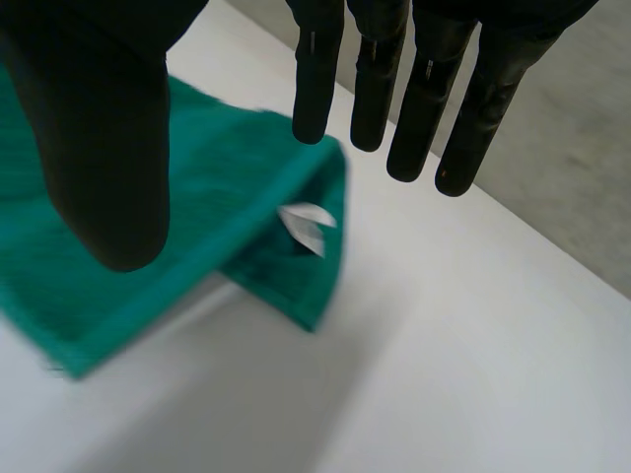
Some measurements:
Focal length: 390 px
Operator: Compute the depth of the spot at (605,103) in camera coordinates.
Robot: 0.508 m.
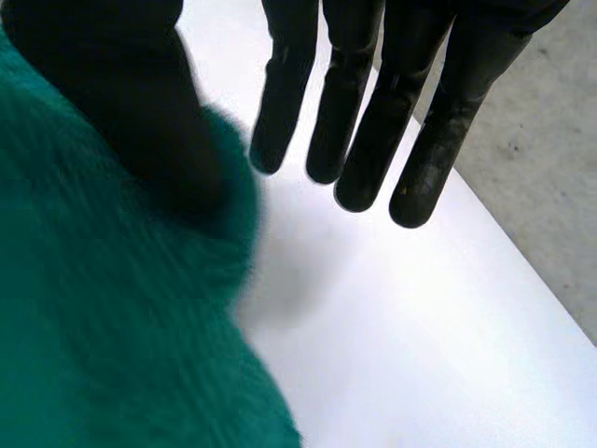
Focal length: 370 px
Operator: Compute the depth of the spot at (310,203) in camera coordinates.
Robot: 0.276 m.
